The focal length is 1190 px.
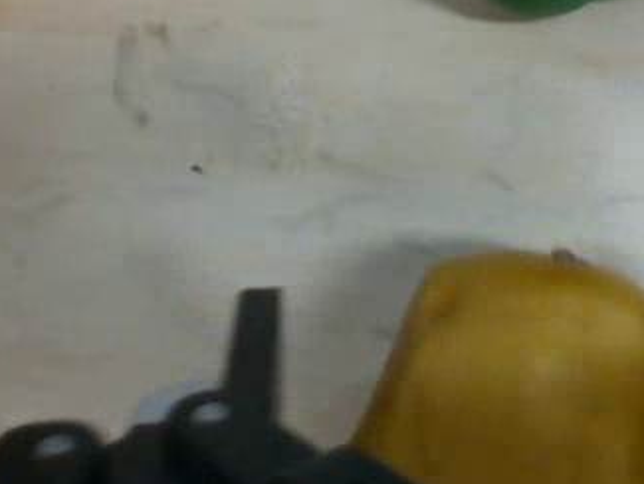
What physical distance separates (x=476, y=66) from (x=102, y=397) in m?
0.100

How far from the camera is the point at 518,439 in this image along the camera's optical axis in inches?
7.48

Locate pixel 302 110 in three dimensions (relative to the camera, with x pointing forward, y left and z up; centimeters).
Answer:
(24.3, 0.4, 2.7)

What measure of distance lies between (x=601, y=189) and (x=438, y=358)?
6.5cm

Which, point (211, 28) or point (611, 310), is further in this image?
point (211, 28)

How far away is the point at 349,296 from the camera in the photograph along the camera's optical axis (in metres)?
0.237

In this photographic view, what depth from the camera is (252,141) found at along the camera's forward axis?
9.53 inches

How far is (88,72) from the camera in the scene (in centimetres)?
24.6

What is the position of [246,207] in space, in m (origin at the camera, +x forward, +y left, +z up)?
(0.240, 0.015, 0.007)

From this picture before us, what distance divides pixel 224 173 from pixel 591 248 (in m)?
0.074

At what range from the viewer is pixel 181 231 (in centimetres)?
24.0

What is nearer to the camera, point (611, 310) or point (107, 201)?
point (611, 310)

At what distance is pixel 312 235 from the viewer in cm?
23.9

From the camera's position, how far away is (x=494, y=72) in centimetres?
24.2

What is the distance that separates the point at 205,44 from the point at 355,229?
1.95 inches

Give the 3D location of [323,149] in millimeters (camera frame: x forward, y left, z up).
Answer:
(241, 0, 19)

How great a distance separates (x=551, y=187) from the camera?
0.780ft

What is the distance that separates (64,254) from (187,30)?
0.052 metres

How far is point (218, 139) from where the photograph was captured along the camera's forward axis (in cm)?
24.2

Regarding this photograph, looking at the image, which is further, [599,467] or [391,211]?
[391,211]

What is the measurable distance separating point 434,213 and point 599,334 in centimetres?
5.8
